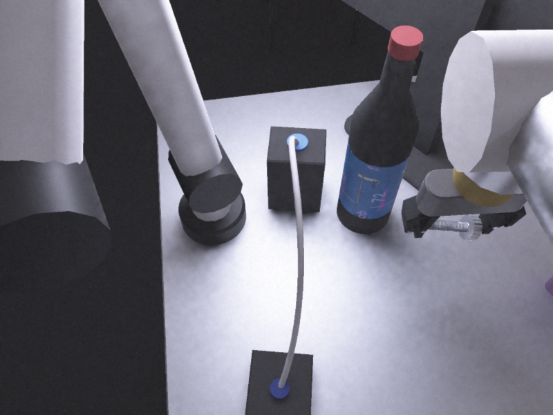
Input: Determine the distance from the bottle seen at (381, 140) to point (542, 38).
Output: approx. 22.6cm
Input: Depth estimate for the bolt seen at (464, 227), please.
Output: approx. 55.4cm
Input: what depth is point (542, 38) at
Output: approx. 32.5cm
